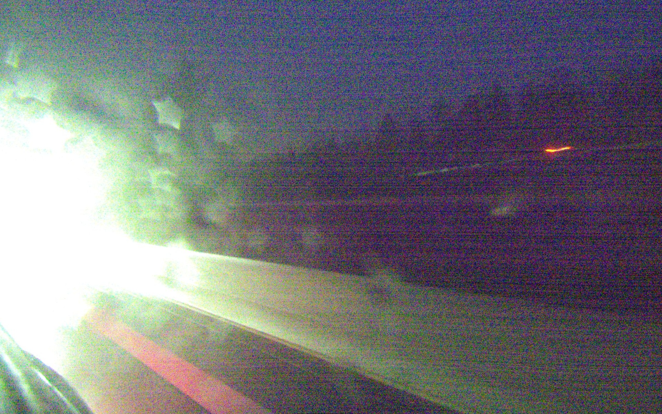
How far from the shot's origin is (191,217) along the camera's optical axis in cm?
804

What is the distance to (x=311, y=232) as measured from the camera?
502cm

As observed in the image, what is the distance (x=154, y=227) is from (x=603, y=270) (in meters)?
8.82

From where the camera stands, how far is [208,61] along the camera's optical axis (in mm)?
1396

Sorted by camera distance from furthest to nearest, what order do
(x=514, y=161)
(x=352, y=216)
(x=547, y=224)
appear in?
(x=514, y=161), (x=352, y=216), (x=547, y=224)

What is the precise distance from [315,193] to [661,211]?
14.1 ft

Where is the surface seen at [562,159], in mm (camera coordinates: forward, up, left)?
(34883, 4584, -24030)

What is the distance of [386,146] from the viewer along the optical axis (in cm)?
5023

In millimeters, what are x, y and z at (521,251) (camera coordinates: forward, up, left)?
(2952, -378, -1676)

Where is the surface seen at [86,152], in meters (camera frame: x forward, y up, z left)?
(4.14, 0.62, 2.89)

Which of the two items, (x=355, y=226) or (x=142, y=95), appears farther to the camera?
(x=355, y=226)

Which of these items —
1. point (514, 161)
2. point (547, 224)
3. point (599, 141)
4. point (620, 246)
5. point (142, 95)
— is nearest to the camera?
point (142, 95)

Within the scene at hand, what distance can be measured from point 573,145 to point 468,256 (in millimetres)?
37445

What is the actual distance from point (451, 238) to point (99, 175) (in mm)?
4392

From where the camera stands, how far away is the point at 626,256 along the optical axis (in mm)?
2583

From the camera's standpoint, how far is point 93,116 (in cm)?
123

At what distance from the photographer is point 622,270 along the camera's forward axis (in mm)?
2431

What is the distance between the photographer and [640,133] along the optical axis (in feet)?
96.0

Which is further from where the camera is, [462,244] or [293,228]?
[293,228]

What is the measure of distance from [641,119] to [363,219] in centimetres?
3638

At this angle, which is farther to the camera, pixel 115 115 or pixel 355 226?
pixel 355 226

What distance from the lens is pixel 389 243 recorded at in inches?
157

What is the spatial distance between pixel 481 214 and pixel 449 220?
1.15 feet
